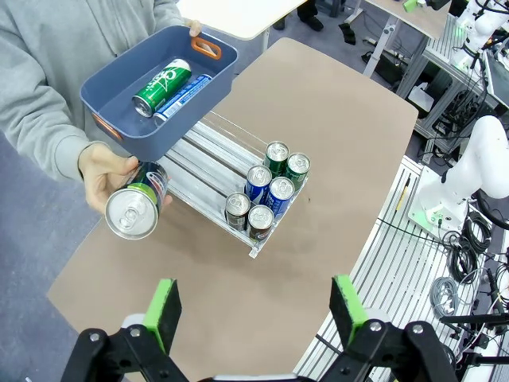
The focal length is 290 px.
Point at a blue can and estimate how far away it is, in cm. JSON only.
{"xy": [281, 189], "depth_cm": 58.2}
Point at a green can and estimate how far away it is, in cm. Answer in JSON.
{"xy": [169, 81], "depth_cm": 49.5}
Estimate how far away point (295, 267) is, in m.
0.661
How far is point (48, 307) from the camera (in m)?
1.293
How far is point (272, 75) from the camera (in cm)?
90.9
